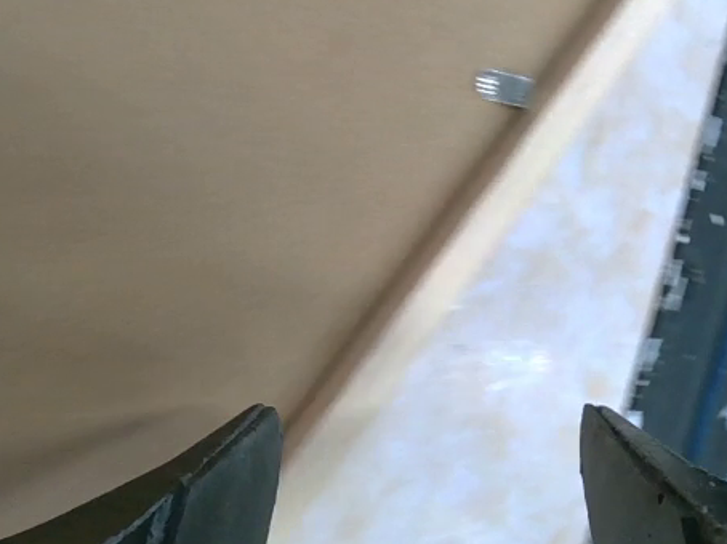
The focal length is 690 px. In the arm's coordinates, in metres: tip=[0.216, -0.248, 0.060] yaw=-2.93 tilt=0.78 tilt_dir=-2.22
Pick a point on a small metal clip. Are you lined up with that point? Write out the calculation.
Small metal clip: at (500, 87)
Going straight down, the gripper lands at: (313, 347)
Gap right in the image ≈ 0.064 m
Gap up in the image ≈ 0.065 m
Image right, in the arm's axes = (cos(yaw), sin(yaw)) = (cos(-2.93), sin(-2.93)) = (-0.978, -0.210)
Image up, in the arm's axes = (-sin(yaw), cos(yaw)) = (0.210, -0.978)
Move = gap right · image right + gap up · image up = 0.064 · (-0.978, -0.210) + 0.065 · (0.210, -0.978) = (-0.049, -0.077) m
Target = tip + move = (0.216, -0.248) + (-0.049, -0.077) = (0.167, -0.325) m
Length of the move = √((-0.049)² + (-0.077)²) = 0.091 m
Lined up (within 0.02 m)? 0.091 ≥ 0.02, so no
